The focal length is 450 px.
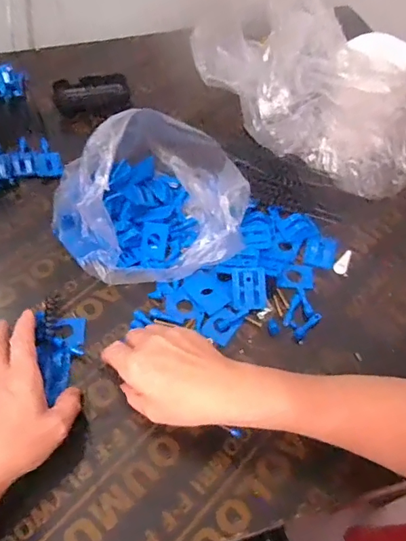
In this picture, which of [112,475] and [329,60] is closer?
[112,475]

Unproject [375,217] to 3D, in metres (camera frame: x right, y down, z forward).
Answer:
(0.217, -0.062, 0.576)

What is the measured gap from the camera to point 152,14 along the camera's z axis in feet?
2.706

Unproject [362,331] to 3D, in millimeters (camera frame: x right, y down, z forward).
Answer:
(171, 67, 479)

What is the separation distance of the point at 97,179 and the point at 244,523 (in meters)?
0.342

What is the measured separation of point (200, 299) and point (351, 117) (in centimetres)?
28.5

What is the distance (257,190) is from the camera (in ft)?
1.958

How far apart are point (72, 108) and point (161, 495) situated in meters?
0.587

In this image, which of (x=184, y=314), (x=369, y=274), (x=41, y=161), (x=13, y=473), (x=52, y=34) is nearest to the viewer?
(x=13, y=473)

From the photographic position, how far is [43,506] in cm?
35.8

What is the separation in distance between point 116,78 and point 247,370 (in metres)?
0.547

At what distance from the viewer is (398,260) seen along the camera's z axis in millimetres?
539

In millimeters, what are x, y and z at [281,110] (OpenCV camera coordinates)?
(94, -187, 566)

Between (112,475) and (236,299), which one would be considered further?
(236,299)

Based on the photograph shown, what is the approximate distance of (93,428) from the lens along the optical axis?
1.323 feet

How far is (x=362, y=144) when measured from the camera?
572 millimetres

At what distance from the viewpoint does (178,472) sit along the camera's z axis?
38.0 cm

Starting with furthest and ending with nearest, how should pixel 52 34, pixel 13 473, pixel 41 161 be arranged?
pixel 52 34 → pixel 41 161 → pixel 13 473

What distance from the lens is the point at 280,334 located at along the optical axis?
47.1 cm

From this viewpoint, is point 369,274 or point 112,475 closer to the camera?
point 112,475

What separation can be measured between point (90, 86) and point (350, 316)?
52.1cm

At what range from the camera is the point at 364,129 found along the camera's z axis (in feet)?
1.838
